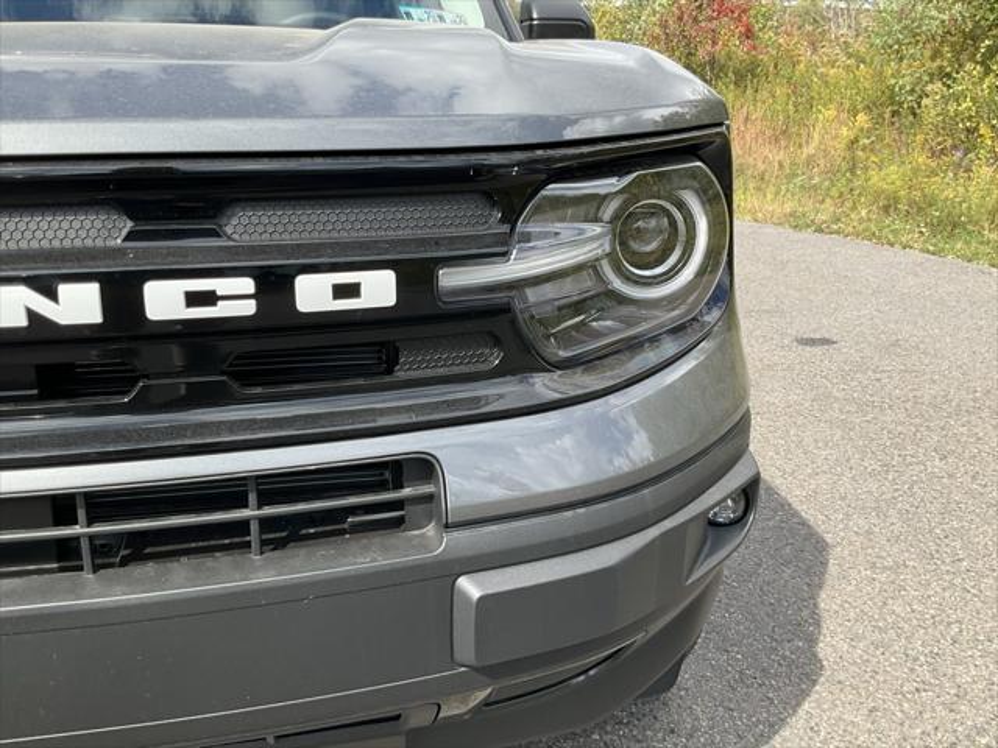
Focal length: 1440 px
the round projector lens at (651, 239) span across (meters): 0.07
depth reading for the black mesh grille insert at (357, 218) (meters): 1.47
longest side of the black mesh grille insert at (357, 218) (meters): 0.28
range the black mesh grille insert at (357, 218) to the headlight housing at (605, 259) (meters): 0.30
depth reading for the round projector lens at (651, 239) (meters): 1.65
